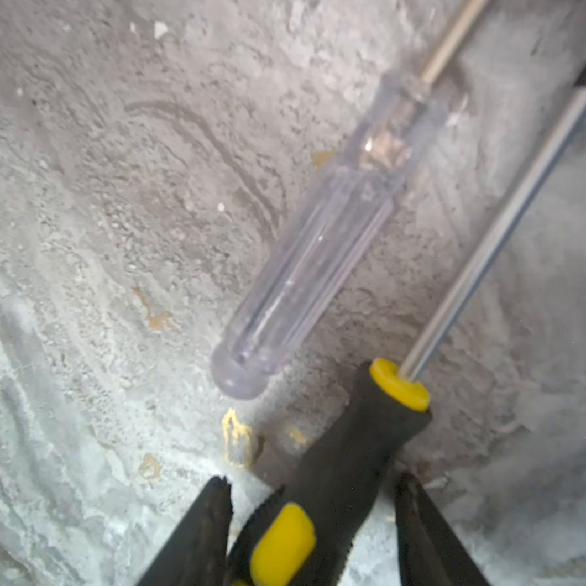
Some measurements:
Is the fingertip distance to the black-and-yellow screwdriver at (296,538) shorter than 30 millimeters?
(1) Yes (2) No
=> (1) Yes
